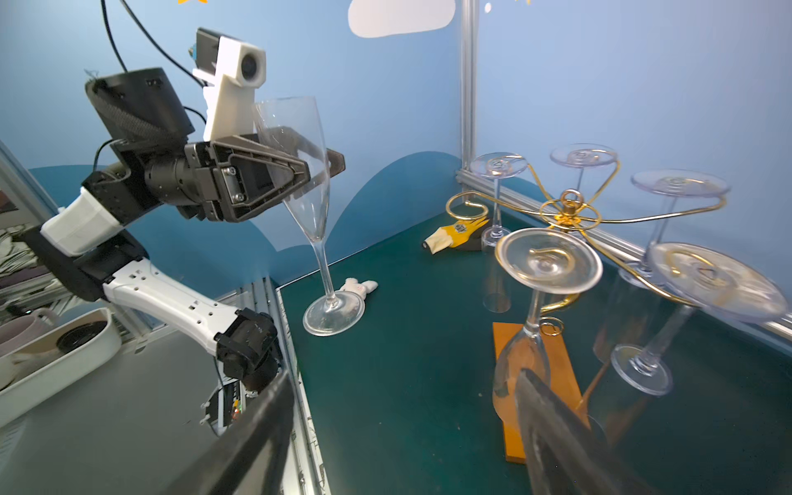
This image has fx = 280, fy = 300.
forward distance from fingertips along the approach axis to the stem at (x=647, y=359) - 10.6cm
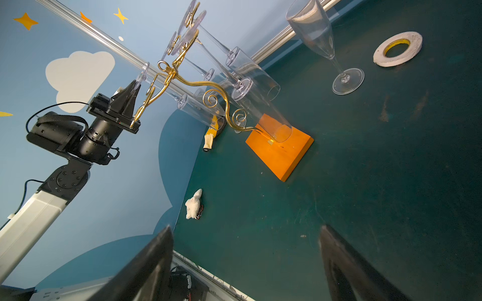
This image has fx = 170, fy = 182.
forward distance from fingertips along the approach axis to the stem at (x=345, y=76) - 35.2cm
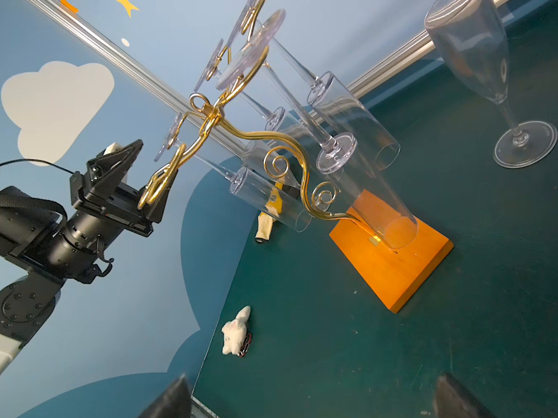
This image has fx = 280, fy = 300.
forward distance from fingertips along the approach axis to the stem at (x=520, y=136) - 31.5cm
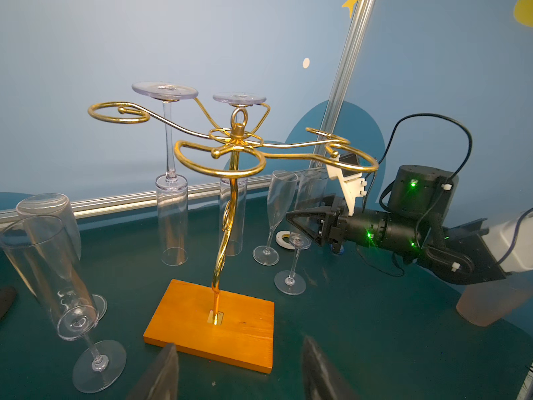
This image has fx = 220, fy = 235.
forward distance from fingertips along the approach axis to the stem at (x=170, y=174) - 24.4cm
